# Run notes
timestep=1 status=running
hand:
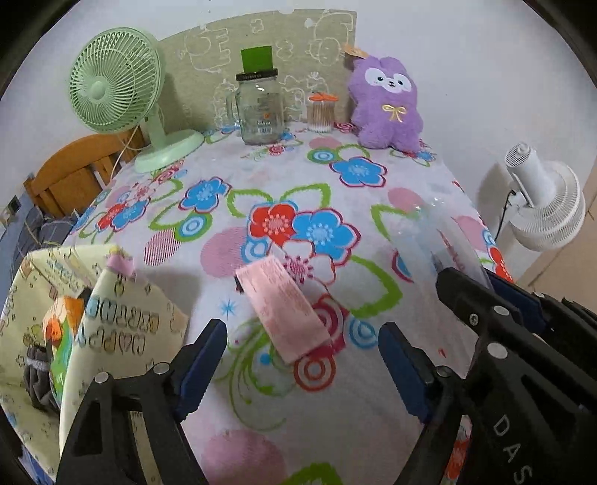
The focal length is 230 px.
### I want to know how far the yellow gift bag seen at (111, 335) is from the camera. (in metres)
about 0.083 m

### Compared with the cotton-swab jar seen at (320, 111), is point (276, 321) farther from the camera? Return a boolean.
false

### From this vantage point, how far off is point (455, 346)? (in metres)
about 0.146 m

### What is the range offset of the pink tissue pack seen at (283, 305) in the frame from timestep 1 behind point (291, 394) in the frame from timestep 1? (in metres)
about 0.033 m

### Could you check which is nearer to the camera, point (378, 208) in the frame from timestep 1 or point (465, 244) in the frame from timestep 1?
point (465, 244) in the frame from timestep 1

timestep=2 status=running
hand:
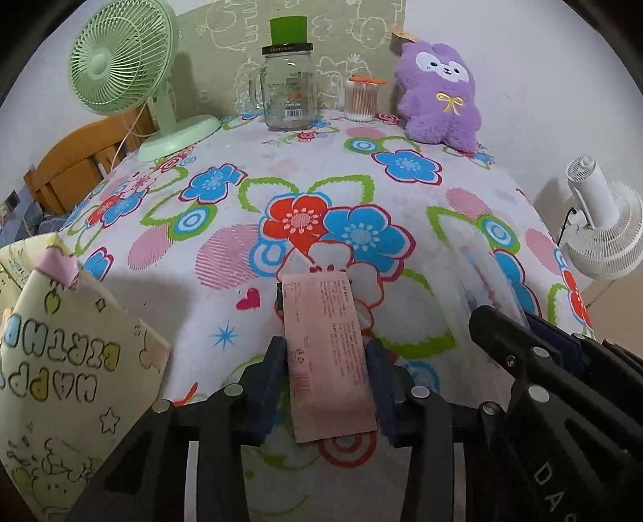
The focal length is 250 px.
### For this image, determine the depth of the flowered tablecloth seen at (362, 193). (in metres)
about 0.210 m

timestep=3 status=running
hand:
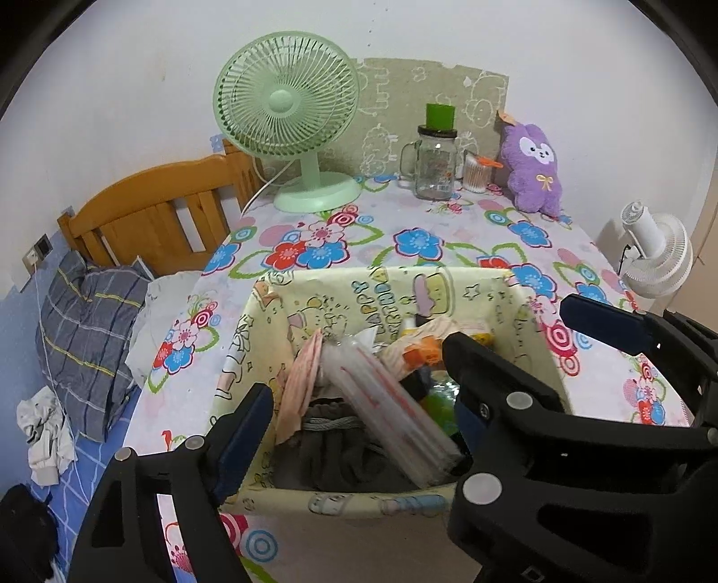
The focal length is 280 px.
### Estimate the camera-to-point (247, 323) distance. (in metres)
about 0.165 m

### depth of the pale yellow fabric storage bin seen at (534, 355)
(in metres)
about 0.149 m

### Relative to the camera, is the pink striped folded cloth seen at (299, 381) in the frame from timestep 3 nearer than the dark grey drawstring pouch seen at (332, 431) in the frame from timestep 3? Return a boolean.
false

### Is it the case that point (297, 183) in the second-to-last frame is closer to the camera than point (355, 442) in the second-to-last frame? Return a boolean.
false

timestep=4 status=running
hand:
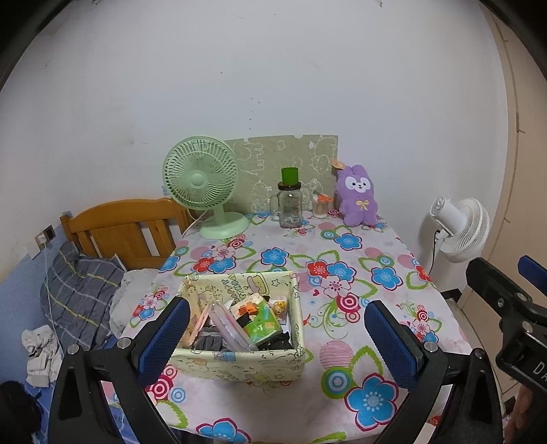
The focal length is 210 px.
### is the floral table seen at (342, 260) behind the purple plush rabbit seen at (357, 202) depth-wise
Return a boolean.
false

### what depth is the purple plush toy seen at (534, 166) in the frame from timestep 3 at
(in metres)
about 0.415 m

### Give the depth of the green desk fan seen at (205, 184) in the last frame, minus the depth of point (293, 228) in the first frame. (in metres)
0.276 m

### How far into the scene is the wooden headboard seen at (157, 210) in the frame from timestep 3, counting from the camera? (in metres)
about 0.584 m

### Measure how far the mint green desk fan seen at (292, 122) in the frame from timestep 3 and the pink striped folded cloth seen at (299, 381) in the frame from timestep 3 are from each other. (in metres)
about 0.339 m

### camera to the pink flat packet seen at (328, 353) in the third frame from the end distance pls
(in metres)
about 0.116 m

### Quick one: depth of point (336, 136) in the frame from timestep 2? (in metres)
about 0.297 m

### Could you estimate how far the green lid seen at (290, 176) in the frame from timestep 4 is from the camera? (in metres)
about 0.599 m

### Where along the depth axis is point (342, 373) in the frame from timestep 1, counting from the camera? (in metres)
about 0.146 m

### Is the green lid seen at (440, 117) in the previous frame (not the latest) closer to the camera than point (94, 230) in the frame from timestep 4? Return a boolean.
true

